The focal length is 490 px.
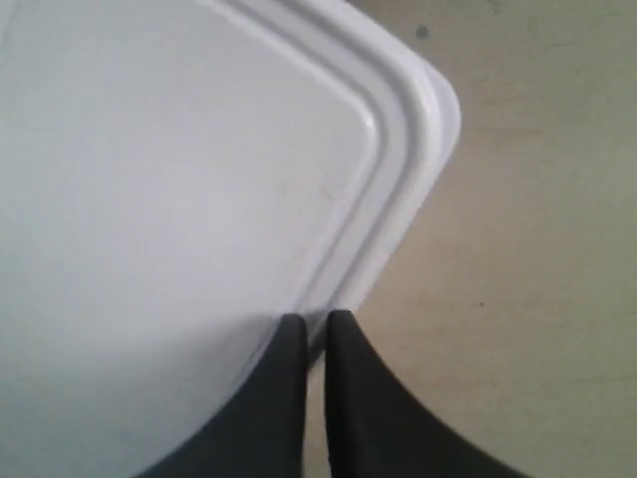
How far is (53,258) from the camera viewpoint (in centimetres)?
14.2

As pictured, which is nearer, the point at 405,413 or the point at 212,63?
the point at 405,413

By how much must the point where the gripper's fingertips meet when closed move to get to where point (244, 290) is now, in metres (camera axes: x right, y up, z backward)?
(-0.019, 0.012, -0.015)

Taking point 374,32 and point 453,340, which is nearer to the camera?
point 374,32

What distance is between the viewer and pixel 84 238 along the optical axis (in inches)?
5.54

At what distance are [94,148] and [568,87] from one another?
13.7 centimetres

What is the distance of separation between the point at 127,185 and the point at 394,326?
0.098 metres

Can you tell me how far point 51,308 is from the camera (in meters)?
0.143

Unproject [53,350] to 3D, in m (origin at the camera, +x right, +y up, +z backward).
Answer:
(-0.077, -0.038, -0.144)

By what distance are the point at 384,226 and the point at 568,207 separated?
5.6cm

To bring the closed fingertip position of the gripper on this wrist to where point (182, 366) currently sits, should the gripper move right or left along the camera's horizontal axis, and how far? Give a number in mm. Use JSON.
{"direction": "left", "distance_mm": 37}

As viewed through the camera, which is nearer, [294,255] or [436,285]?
[294,255]

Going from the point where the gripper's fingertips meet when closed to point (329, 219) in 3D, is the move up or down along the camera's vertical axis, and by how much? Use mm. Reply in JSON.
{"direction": "up", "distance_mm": 32}

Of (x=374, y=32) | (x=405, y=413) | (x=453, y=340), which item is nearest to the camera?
(x=405, y=413)

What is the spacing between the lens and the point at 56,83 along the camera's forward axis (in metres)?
0.139

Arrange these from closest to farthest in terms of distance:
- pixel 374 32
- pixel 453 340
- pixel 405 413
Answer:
pixel 405 413 < pixel 374 32 < pixel 453 340

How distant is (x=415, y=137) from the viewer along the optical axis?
0.417 ft

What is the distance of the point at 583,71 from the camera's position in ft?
0.466

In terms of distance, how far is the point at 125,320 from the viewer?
14.1 cm

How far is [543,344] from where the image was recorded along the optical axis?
0.144m

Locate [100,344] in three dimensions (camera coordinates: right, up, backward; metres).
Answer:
(-0.062, -0.036, -0.142)

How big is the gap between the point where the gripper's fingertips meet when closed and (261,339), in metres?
0.021

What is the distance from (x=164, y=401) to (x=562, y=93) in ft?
0.479

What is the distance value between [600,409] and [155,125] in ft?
0.474

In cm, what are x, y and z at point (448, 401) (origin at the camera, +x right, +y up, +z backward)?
(4.2, -5.9, -15.9)

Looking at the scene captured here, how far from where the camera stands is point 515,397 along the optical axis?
0.148 m

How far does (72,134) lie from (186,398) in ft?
0.267
